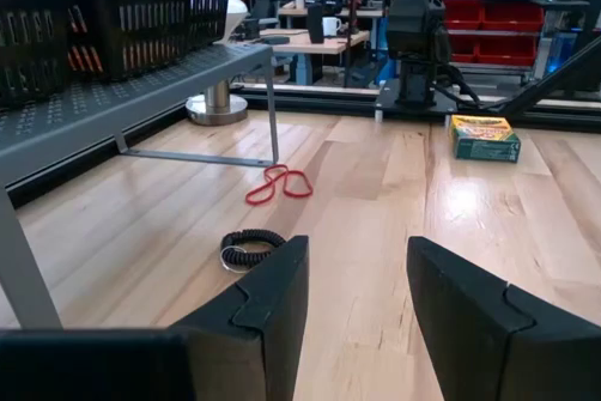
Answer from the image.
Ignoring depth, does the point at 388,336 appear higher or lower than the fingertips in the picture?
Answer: The point at 388,336 is lower in the picture.
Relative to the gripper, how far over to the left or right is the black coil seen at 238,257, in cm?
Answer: Roughly 8 centimetres to the left for the black coil seen at 238,257.
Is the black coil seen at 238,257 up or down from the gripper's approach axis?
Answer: In the gripper's own frame, pointing straight at the black coil seen at 238,257 requires the gripper to move down.
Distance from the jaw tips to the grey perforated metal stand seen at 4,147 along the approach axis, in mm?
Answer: Still 49 millimetres.
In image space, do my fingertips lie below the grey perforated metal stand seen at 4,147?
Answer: Yes.
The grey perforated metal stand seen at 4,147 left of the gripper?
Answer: Yes.
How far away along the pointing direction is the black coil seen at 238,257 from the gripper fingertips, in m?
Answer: The black coil seen at 238,257 is 0.16 metres ahead.
